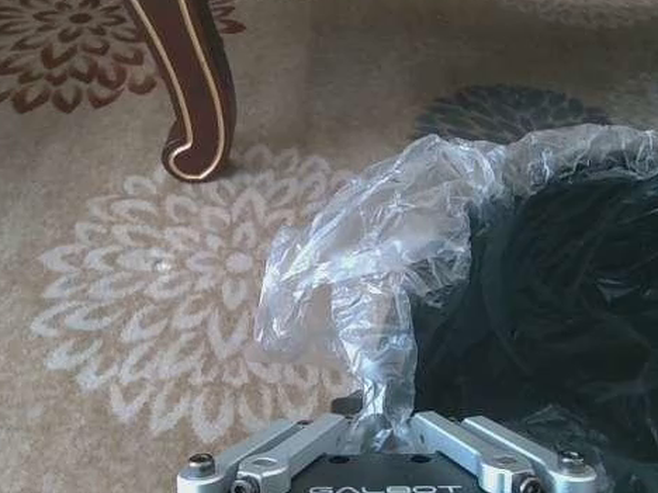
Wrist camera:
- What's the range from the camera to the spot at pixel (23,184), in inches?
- About 28.8 inches
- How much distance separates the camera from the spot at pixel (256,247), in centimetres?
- About 67.6 centimetres
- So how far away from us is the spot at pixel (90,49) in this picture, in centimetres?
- About 96.8 centimetres
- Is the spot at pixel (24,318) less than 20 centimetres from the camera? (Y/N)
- N
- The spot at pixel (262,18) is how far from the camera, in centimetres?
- About 107.6 centimetres
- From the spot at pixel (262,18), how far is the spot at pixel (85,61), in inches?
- About 13.1 inches
